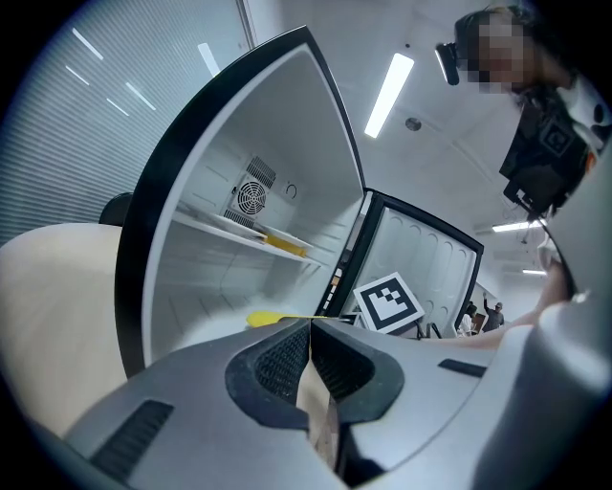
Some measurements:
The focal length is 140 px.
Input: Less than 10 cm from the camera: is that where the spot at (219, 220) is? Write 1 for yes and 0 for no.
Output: 0
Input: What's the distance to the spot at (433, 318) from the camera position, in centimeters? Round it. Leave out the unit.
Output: 30
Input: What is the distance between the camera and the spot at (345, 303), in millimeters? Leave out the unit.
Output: 351
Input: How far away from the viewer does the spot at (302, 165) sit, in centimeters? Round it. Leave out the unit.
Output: 35
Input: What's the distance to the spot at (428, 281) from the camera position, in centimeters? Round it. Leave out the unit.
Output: 32
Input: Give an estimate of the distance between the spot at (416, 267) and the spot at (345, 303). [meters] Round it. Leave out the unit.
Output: 0.22
